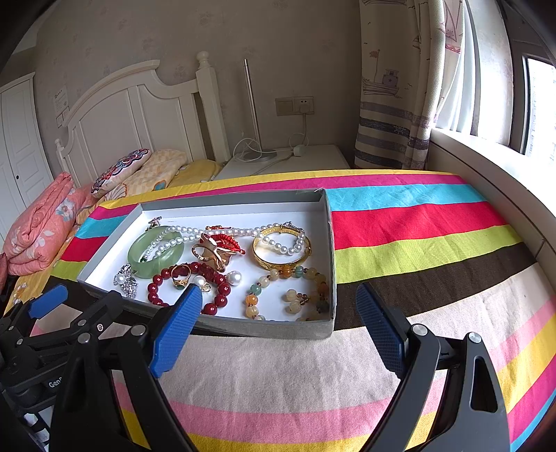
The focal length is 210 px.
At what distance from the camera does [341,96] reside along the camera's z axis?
82.3 cm

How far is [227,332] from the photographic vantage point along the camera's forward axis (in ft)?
0.49

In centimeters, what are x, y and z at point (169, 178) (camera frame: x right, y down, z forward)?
(-49.2, -22.7, 84.6)

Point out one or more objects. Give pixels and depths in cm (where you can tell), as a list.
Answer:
- striped bedspread [417,223]: 22.7 cm
- grey tray [327,243]

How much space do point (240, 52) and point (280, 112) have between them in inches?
14.29

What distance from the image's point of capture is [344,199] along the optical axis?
290mm

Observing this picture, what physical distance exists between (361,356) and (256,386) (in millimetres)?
76

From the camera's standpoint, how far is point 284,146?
3.276ft

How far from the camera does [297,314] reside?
0.16m

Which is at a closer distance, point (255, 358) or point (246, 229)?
point (255, 358)

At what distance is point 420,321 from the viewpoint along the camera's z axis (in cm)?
13.4

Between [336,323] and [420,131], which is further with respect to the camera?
[420,131]

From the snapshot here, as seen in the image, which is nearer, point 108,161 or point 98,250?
point 98,250

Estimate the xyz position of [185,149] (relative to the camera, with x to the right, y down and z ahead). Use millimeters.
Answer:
(-497, -421, 990)

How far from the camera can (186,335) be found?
8.5cm

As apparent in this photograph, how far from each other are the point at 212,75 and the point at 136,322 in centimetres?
101.0

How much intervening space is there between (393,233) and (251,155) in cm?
82.2

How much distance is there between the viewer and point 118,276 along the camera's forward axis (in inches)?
7.11
